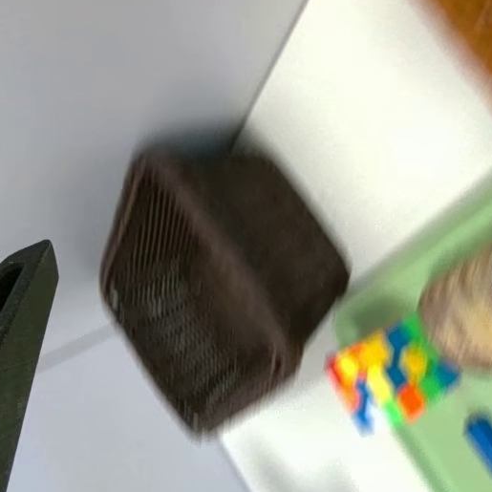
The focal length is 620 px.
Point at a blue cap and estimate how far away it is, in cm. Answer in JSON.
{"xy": [479, 428], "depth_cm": 40.2}
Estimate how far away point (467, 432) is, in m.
0.410
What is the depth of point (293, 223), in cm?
45.5
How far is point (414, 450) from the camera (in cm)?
48.3
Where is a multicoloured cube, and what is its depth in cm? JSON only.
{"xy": [390, 373], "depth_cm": 39.4}
